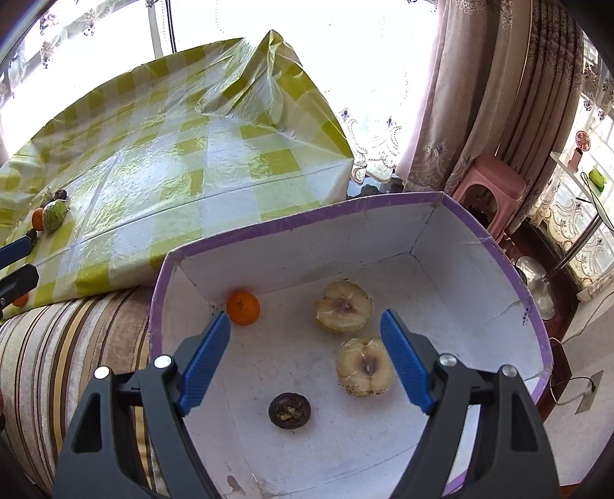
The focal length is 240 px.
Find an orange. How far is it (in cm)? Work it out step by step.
Pixel: (241, 307)
Edge pixels: (241, 325), (245, 291)
Span in the image = √((245 − 241)² + (325 − 291)²) = 34 px
True span ≈ 3.7 cm
Distance = focal length × true span / span in the image = 240 × 3.7 / 34 = 26.1 cm
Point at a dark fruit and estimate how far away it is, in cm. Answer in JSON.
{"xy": [288, 409], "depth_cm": 18.3}
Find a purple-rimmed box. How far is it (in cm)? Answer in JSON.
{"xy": [416, 251], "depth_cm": 30.8}
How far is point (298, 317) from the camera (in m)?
0.266
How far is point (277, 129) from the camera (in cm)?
31.4
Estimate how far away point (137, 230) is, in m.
0.205
